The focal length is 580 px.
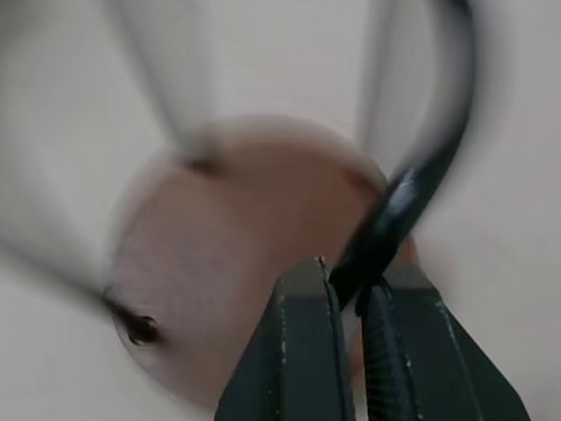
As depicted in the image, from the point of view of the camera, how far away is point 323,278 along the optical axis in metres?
0.082

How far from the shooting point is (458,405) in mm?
63

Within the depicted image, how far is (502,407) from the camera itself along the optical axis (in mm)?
64

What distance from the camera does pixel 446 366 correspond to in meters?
0.067

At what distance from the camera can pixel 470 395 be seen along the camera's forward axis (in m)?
0.064

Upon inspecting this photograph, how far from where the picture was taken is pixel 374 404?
0.249ft

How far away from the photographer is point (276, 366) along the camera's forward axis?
6.8 cm

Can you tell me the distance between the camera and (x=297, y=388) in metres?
0.063
